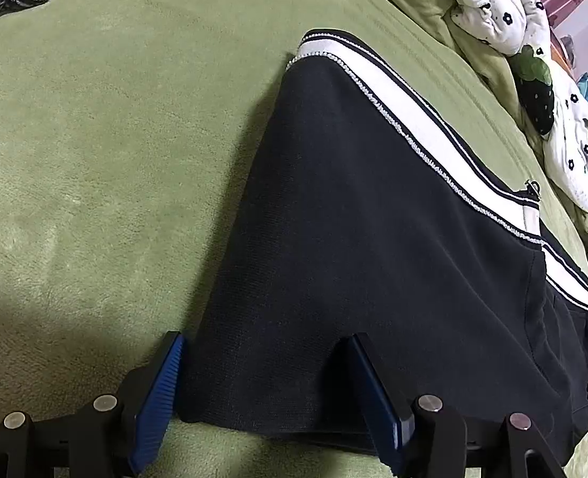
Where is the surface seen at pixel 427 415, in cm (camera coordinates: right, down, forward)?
(3.5, 4.3, 6.9)

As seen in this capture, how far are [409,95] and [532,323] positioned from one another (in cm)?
20.1

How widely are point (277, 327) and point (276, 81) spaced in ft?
0.518

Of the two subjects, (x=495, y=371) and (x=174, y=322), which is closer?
(x=174, y=322)

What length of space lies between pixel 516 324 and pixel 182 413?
0.235 metres

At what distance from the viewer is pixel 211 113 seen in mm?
156

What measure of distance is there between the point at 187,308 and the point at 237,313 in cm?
2.0

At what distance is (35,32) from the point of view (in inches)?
4.76

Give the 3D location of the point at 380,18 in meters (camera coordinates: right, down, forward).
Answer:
(0.135, -0.329, 0.399)

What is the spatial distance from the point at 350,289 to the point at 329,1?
1.241 feet

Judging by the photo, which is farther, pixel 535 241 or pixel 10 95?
pixel 535 241

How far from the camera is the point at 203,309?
114 millimetres

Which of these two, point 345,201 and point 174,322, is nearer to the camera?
point 174,322

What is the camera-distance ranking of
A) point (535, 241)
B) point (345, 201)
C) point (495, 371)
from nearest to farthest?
point (345, 201) → point (495, 371) → point (535, 241)

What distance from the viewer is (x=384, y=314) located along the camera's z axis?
0.455 ft

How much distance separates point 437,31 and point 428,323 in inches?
25.43

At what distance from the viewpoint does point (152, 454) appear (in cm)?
6.4

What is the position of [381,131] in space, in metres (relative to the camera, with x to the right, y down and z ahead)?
(0.052, -0.063, 0.183)

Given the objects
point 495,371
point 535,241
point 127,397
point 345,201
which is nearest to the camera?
point 127,397

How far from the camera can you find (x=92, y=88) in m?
0.128

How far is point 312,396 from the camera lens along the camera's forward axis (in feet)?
0.358

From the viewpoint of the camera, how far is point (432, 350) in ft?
0.486

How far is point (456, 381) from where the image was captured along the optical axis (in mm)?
149
